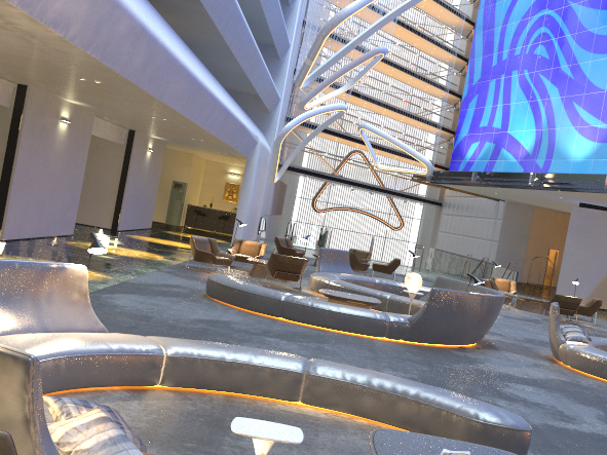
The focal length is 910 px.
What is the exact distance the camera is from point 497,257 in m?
49.8

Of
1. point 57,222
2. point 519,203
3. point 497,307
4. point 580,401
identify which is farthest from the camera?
point 519,203

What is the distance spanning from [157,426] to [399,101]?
2028 inches

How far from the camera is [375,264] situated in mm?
30598

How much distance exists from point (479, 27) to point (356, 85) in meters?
10.3

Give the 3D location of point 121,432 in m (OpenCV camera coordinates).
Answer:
(-0.91, 1.02, 4.57)

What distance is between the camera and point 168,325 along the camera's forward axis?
486 inches

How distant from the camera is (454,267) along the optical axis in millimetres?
57684

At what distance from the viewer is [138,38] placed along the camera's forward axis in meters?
14.2

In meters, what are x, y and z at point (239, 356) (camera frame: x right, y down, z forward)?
(-0.60, 1.23, 8.67)

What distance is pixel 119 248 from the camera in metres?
23.9

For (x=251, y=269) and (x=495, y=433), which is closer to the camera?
(x=495, y=433)

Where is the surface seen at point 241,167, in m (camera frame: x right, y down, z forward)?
(-3.20, -3.11, 47.42)

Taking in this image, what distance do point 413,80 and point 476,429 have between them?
2104 inches

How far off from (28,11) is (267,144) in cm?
3206

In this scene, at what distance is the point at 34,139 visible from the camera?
20.7 metres

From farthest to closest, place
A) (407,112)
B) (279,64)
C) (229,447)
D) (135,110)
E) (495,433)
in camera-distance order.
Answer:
(407,112)
(279,64)
(135,110)
(495,433)
(229,447)

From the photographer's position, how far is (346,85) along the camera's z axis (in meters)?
35.4

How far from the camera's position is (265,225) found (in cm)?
4705

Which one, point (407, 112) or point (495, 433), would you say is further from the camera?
point (407, 112)

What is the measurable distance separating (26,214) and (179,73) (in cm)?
583

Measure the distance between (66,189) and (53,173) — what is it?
1.34 meters

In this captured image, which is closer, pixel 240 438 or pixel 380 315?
pixel 240 438
